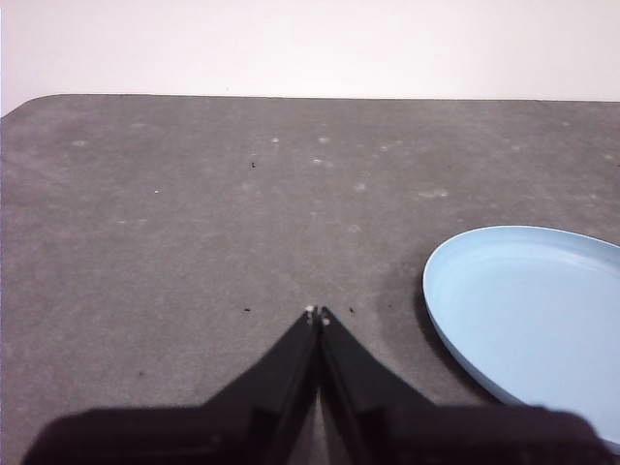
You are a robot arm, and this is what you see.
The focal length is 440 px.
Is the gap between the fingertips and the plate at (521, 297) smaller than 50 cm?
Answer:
Yep.
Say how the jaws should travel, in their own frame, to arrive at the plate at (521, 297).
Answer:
Right 14.9 cm, down 8.6 cm, forward 17.2 cm.
